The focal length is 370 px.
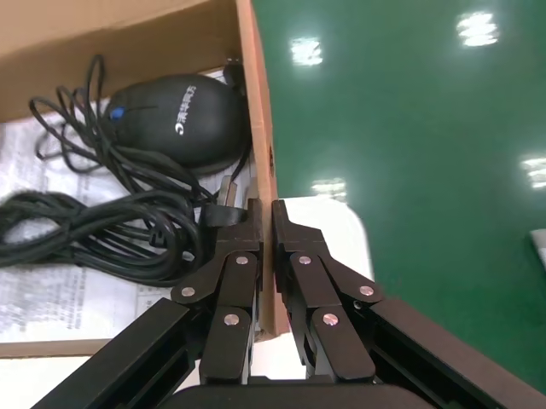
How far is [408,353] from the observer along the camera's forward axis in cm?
8.8

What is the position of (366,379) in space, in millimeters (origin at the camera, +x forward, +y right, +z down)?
(73, 18, 34)

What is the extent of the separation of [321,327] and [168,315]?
3.7 centimetres

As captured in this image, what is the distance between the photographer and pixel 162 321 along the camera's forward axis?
0.286 feet

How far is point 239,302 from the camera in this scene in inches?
3.69

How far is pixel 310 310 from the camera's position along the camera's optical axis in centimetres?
9.3

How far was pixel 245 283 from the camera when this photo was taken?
0.10m

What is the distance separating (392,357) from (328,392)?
33mm

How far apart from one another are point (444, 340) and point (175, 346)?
0.06 metres

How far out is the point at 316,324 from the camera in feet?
0.28

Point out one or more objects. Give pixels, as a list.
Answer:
- coiled cables [84, 238]

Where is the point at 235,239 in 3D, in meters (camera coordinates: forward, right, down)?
(0.126, -0.013, 0.012)

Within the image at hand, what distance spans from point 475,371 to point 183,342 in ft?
0.21

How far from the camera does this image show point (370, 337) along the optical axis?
0.323 feet

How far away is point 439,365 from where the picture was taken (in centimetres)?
7.8
